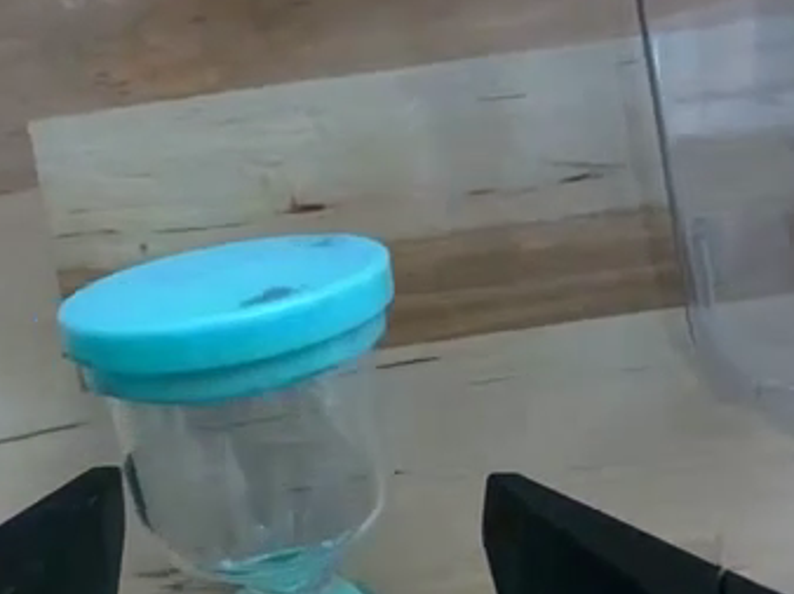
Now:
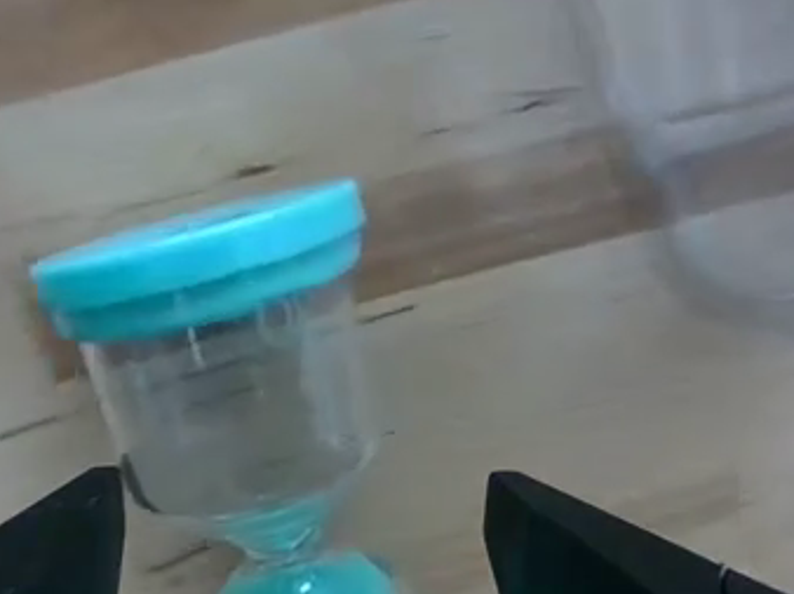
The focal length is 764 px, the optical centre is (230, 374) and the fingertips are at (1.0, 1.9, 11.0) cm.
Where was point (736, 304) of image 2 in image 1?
[743, 391]
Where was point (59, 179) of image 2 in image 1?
[110, 195]
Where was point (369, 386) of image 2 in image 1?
[385, 428]
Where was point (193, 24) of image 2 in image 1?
[266, 55]
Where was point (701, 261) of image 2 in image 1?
[718, 345]
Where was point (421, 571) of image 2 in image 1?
out of view
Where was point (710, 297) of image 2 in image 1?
[719, 381]
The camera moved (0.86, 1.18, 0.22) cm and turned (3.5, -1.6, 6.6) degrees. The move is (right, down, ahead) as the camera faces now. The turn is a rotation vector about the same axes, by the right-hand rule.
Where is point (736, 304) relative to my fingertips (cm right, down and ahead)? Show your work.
Match in image 1: (743, 391)
Lens distortion: small
Corrected for the turn = (743, 391) rotated by (-3.5, 1.6, -6.6) degrees = (776, 377)
Shift in y = 377 - 304 = 73 px
Pixels from centre = 377 - 374 = 3 px
Depth = (focal length * move down - pixels from centre * move ahead) / shift = (764 * 1.18 - 3 * 0.22) / 73 = (901.52 - 0.66) / 73 = 900.86 / 73 = 12.3 cm
Right of the camera ≈ 8.3 cm
Down from the camera ≈ -1.2 cm
From the fingertips = (right, down, depth) - fingertips = (8.3, -1.2, 12.3) - (1.0, 1.9, 11.0) = (7.3, -3.1, 1.3) cm
Would closing now pinch that exact spot? no
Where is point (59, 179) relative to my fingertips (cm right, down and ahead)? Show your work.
Match in image 1: (110, 195)
Lens distortion: small
Corrected for the turn = (110, 195) rotated by (-3.5, 1.6, -6.6) degrees = (116, 258)
Shift in y = 258 - 179 = 79 px
Pixels from centre = 258 - 374 = -116 px
Depth = (focal length * move down - pixels from centre * move ahead) / shift = (764 * 1.18 - (-116) * 0.22) / 79 = (901.52 - (-25.52)) / 79 = 927.04 / 79 = 11.7 cm
Right of the camera = (x - centre x) * depth / focal length = (59 - 230) * 11.7 / 764 = -2.6 cm
Down from the camera = (y - centre y) * depth / focal length = (179 - 374) * 11.7 / 764 = -3.0 cm
From the fingertips = (right, down, depth) - fingertips = (-2.6, -3.0, 11.7) - (1.0, 1.9, 11.0) = (-3.6, -4.9, 0.7) cm
Would closing now pinch that exact spot? no
